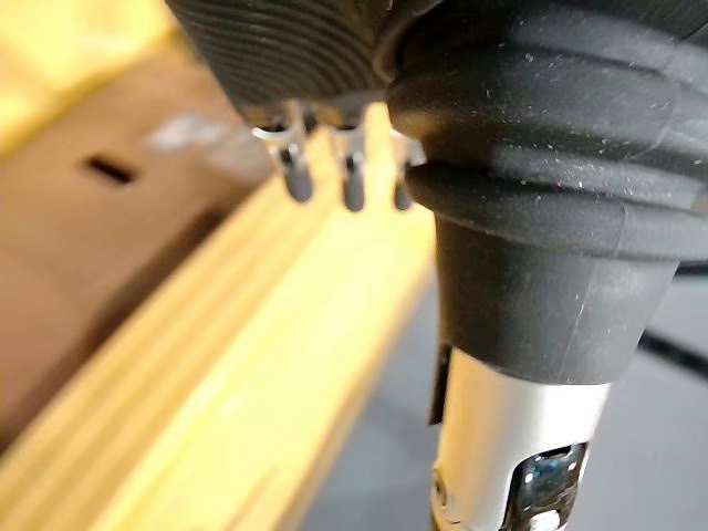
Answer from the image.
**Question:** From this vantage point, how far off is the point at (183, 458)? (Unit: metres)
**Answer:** The depth of the point at (183, 458) is 0.142 m.

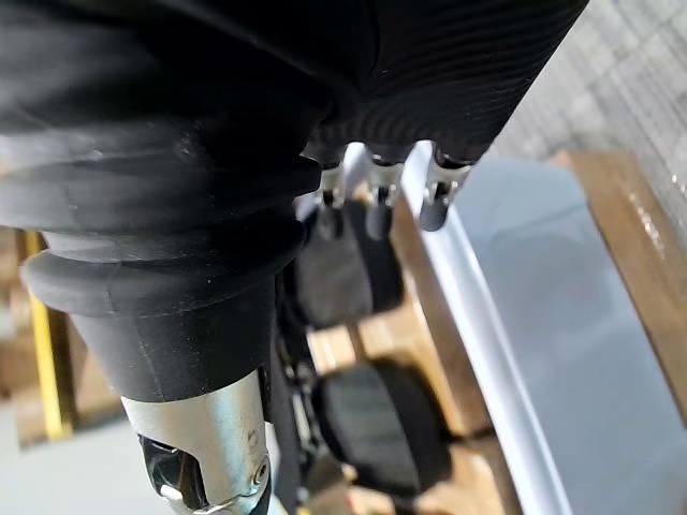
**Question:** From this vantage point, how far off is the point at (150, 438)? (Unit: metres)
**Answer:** The depth of the point at (150, 438) is 0.077 m.

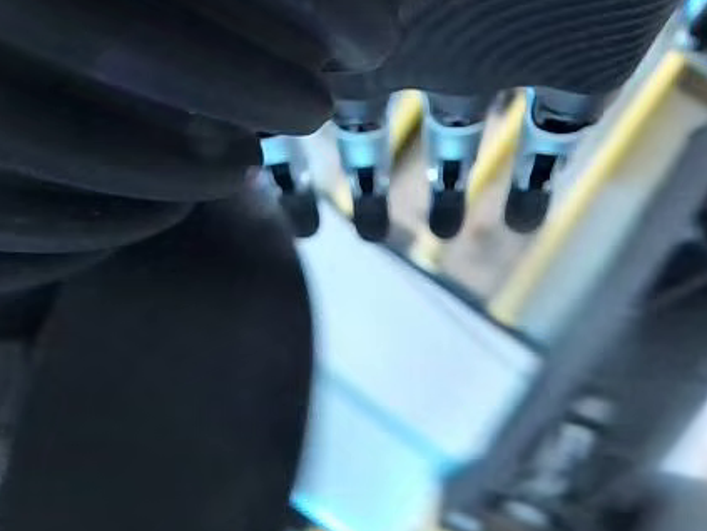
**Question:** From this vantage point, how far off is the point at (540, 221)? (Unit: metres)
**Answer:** The depth of the point at (540, 221) is 0.152 m.

